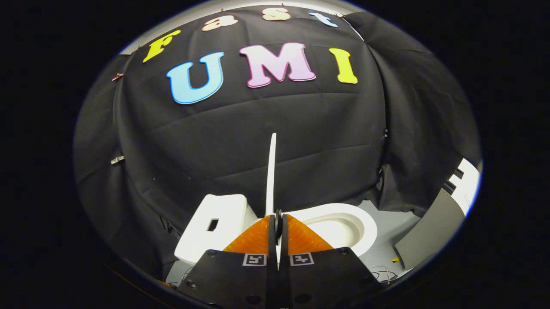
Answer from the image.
Can you estimate how far the spot at x=263, y=239 is from the white toilet bowl at x=343, y=225? Use centimetres.

64.4 centimetres

Estimate the camera's range to the black cloth wall at x=215, y=141. Use centimetres.

65.3 centimetres

Tell me the distance from the viewpoint to the white tank at x=215, y=231. Use centimetres.

34.2 centimetres

How far does the white toilet bowl at x=343, y=225 lie from the point of view of this shot? Use centimetres.

56.1 centimetres

Give me the depth of the spot at x=362, y=169. Use centimetres.

91.4 centimetres

